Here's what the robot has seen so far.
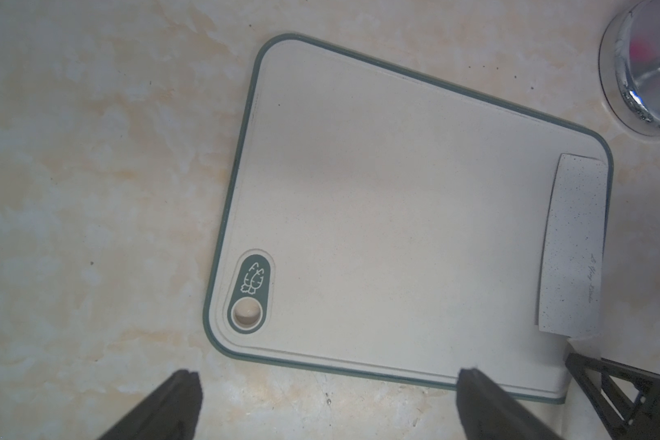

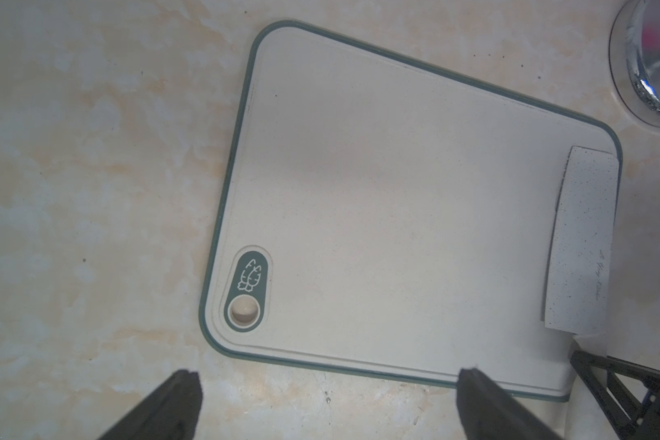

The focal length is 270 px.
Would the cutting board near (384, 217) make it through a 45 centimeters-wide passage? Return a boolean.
True
